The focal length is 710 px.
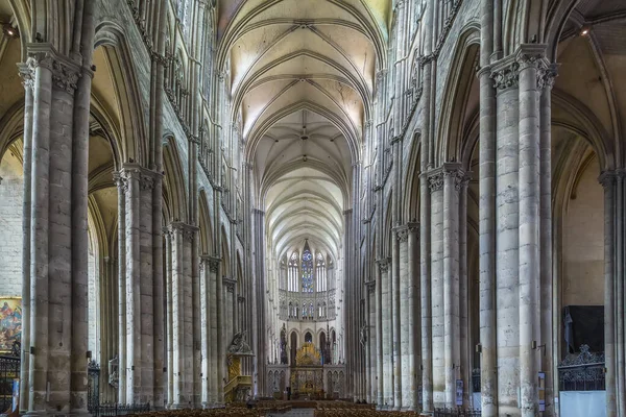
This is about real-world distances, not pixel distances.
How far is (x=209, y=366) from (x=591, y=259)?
20.9m

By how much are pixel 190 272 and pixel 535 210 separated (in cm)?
1948

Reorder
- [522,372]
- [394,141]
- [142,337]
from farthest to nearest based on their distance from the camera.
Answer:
[394,141]
[142,337]
[522,372]

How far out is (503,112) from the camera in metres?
17.2

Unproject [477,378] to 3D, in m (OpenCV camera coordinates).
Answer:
(6.46, 6.70, 28.09)

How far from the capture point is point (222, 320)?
42344 millimetres

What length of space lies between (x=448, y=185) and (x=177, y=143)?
11.8 metres

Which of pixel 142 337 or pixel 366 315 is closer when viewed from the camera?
pixel 142 337

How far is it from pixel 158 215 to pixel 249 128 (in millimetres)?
34867

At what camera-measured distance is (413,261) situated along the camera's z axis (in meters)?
31.2

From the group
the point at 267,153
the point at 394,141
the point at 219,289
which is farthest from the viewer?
the point at 267,153

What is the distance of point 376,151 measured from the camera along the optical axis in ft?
154

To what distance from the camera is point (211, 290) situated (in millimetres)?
40312

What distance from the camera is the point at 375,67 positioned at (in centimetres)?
4950

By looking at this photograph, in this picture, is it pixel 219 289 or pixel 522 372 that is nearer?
pixel 522 372

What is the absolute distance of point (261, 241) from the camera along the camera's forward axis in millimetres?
69625

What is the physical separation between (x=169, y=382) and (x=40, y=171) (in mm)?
17052

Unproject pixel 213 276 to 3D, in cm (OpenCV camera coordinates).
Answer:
(-562, 385, 4031)

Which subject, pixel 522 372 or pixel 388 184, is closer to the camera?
pixel 522 372

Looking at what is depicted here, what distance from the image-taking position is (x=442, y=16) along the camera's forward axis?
2578 centimetres

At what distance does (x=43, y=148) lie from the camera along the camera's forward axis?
1602 cm

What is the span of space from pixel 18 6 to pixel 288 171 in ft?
180

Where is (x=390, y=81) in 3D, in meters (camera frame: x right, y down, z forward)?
(4.38, -7.14, 40.25)
